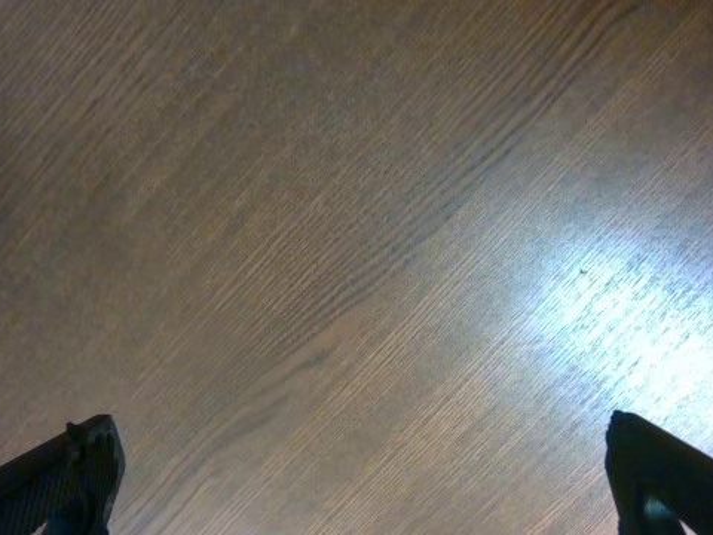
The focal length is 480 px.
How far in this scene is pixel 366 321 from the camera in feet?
0.93

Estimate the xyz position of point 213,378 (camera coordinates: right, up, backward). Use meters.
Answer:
(-0.083, -0.064, -0.280)

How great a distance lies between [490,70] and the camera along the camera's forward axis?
10.56 inches

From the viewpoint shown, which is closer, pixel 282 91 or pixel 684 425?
pixel 282 91

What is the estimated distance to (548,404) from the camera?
30.1cm

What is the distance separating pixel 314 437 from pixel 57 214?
0.632ft

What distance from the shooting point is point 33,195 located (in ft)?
0.84

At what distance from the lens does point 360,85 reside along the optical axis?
0.26 metres

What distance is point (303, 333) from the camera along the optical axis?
0.921ft

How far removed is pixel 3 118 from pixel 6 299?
98 millimetres

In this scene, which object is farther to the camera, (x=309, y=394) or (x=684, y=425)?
(x=684, y=425)

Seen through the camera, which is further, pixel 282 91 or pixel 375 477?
pixel 375 477

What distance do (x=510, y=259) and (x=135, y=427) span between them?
0.24 m

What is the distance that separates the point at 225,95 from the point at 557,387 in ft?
0.85

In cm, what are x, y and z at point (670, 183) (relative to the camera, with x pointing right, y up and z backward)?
(18.8, 5.0, -28.7)

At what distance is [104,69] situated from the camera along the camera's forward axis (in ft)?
0.82

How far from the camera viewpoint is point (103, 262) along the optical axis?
0.869 feet

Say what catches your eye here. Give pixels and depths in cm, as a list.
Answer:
- worktop (326, 223): 27.2 cm
